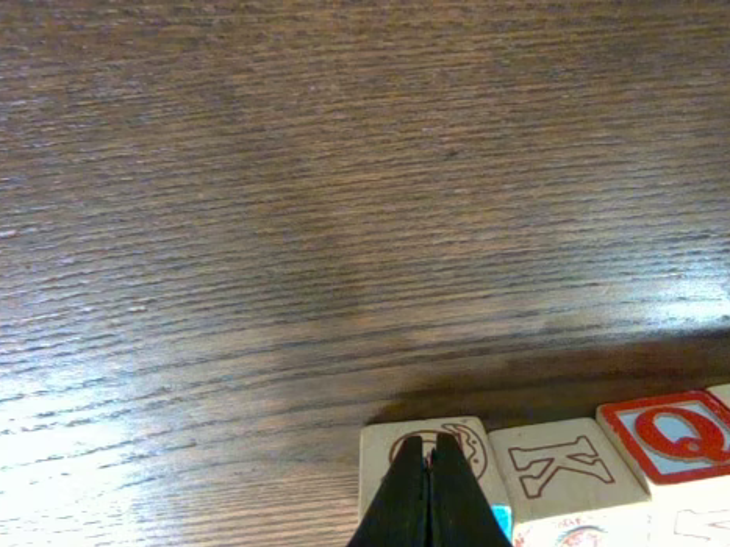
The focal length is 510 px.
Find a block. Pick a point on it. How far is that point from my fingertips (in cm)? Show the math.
Where the fingertips would meet: pixel (429, 462), depth ≈ 9.5 cm
Block: pixel (574, 486), depth ≈ 10.8 cm
Forward = object depth - fingertip depth = 10.8 - 9.5 = 1.3 cm
Right of the fingertips ≈ 3.1 cm
Down from the fingertips ≈ 1.0 cm
Straight-line distance = √(forward² + right² + down²) = √(1.3² + 3.1² + 1.0²) = 3.5 cm
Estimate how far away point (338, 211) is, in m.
0.108
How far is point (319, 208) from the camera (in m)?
0.108
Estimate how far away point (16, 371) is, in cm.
11.2
